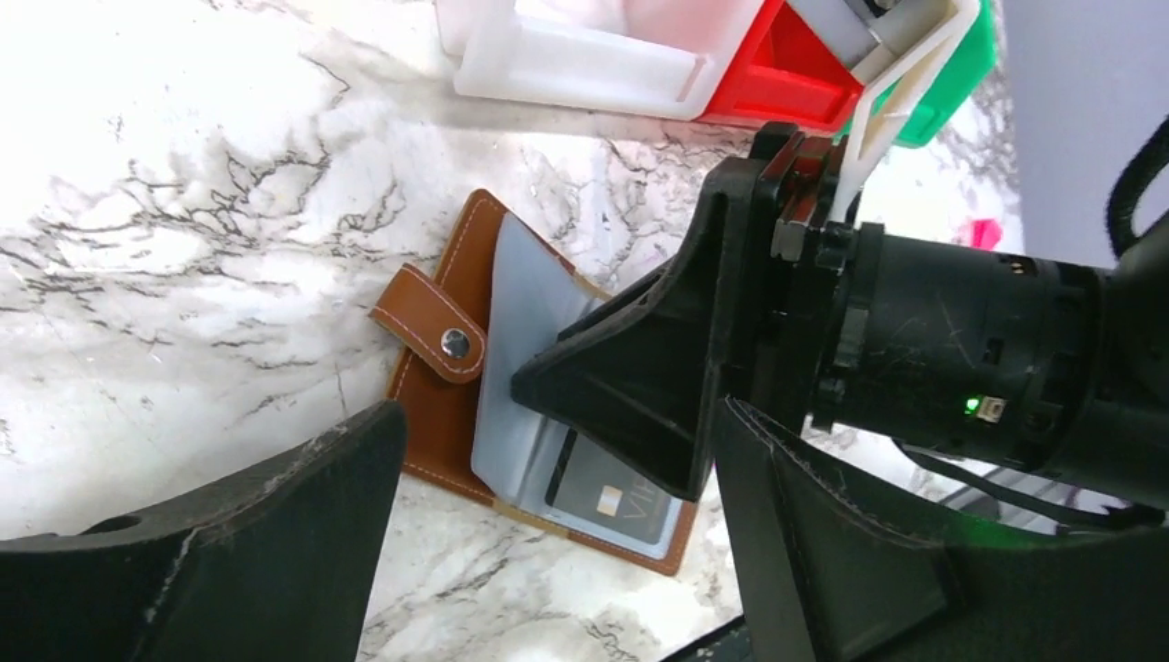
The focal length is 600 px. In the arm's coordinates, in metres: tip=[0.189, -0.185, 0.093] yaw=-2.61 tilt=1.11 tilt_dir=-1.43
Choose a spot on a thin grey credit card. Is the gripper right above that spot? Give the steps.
Thin grey credit card: at (598, 490)
Where the gripper would land: (431, 409)
Offset right in the image ≈ 0.070 m
Offset up in the image ≈ -0.033 m
Image right, in the arm's axes = (cos(yaw), sin(yaw)) = (cos(-2.61), sin(-2.61)) = (-0.862, -0.507)
Image up, in the arm's axes = (-sin(yaw), cos(yaw)) = (0.507, -0.862)
Move = offset right * image right + offset up * image up = 0.070 * (-0.862, -0.507) + (-0.033) * (0.507, -0.862) = (-0.077, -0.007) m
New position = tip + move = (0.189, -0.185) + (-0.077, -0.007) = (0.112, -0.192) m
Distance to move = sqrt((-0.077)^2 + (-0.007)^2) = 0.077 m
Lined up (within 0.02 m)? 0.077 >= 0.02, so no
